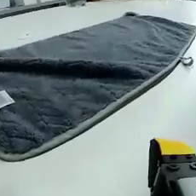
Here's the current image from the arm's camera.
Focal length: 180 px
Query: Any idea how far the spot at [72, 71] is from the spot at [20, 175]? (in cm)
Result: 18.5
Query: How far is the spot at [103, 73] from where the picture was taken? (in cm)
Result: 28.4
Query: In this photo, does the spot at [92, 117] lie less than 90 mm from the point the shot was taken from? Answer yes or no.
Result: no
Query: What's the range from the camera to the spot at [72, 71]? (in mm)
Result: 290
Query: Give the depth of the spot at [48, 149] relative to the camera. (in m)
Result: 0.182
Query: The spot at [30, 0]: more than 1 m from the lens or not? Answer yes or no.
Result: yes
